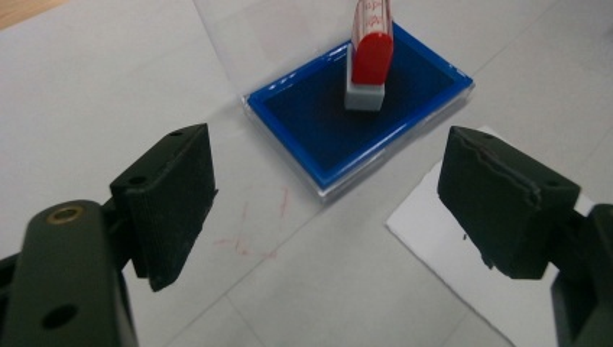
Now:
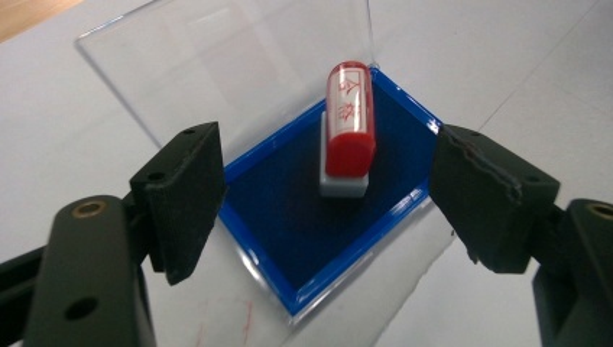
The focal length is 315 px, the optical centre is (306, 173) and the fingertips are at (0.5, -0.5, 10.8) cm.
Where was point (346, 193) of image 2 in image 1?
[366, 104]
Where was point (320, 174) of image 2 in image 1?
[346, 85]
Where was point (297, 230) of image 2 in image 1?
[326, 130]
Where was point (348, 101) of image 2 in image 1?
[373, 14]
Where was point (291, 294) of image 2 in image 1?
[322, 173]
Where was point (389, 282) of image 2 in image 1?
[401, 177]
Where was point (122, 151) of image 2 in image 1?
[179, 79]
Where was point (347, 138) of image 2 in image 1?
[372, 37]
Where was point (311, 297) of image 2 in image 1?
[339, 175]
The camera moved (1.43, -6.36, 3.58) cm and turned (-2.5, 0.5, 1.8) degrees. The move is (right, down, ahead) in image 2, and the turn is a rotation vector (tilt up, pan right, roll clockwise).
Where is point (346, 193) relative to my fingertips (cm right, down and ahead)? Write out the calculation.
In image 1: (366, 104)
Lens distortion: small
Corrected for the turn = (366, 104) rotated by (2.5, -0.5, -1.8) degrees = (361, 88)
Shift in y = 88 - 193 = -105 px
Pixels from centre = 88 - 173 = -85 px
Depth = (focal length × move down - pixels from centre × move ahead) / shift = (315 × (-6.36) - (-85) × 3.58) / (-105) = (-2003.4 - (-304.3)) / (-105) = -1699.1 / (-105) = 16.2 cm
Right of the camera = (x - centre x) × depth / focal length = (346 - 306) × 16.2 / 315 = 2.1 cm
Down from the camera = (y - centre y) × depth / focal length = (193 - 173) × 16.2 / 315 = 1.0 cm
Offset = (right, down, depth) - fingertips = (2.1, 1.0, 16.2) - (0.5, -0.5, 10.8) = (1.6, 1.5, 5.4) cm
Between the fingers? no
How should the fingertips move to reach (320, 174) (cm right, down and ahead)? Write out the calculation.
In image 1: (346, 85)
Lens distortion: small
Corrected for the turn = (346, 85) rotated by (2.5, -0.5, -1.8) degrees = (341, 69)
Shift in y = 69 - 174 = -105 px
Pixels from centre = 69 - 173 = -104 px
Depth = (focal length × move down - pixels from centre × move ahead) / shift = (315 × (-6.36) - (-104) × 3.58) / (-105) = (-2003.4 - (-372.32)) / (-105) = -1631.08 / (-105) = 15.5 cm
Right of the camera = (x - centre x) × depth / focal length = (320 - 306) × 15.5 / 315 = 0.7 cm
Down from the camera = (y - centre y) × depth / focal length = (174 - 173) × 15.5 / 315 = 0.0 cm
Offset = (right, down, depth) - fingertips = (0.7, 0.0, 15.5) - (0.5, -0.5, 10.8) = (0.2, 0.5, 4.7) cm
Between the fingers? no
